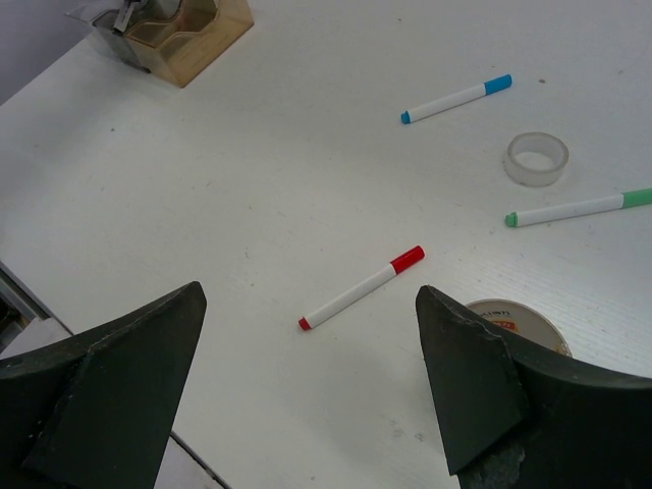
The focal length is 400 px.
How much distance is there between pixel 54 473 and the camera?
0.233 ft

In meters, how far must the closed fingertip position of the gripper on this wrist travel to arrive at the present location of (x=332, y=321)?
0.20

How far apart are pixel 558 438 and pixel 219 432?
302 millimetres

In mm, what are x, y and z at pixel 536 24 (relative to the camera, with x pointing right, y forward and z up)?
(247, 464, 266)

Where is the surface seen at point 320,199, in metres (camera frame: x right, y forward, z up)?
(-0.006, 0.405, 0.052)

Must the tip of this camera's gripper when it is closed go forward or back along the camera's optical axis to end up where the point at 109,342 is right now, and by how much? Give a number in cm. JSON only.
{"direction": "back", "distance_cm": 6.1}

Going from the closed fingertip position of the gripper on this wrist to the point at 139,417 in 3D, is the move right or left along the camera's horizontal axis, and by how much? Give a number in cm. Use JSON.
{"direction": "left", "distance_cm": 4.0}

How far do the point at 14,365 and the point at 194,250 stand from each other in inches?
13.52

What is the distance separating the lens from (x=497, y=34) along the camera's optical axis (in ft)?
1.54

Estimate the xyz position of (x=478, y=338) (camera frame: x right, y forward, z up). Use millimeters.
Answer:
(36, 95, -21)

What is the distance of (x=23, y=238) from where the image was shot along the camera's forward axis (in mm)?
471

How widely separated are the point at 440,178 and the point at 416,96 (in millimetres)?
121

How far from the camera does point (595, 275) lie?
1.022 ft

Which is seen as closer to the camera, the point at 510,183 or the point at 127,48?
the point at 510,183

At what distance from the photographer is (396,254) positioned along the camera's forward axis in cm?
35.7

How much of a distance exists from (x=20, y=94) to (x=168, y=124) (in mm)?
327

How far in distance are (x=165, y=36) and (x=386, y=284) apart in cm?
48.3

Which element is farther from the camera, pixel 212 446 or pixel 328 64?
pixel 328 64

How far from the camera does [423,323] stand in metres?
0.14

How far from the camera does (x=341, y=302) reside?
0.34 m

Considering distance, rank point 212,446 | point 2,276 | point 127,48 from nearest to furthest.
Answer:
1. point 212,446
2. point 2,276
3. point 127,48

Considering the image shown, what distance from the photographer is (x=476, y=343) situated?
9.5 cm

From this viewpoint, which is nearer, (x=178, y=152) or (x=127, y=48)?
(x=178, y=152)

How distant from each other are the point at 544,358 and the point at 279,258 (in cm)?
31.2

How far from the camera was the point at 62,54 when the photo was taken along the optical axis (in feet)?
2.31

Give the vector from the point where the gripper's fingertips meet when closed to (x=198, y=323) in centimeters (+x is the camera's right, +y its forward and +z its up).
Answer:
(-4.1, -0.3, -1.0)

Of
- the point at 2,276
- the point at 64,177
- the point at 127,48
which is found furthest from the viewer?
the point at 127,48
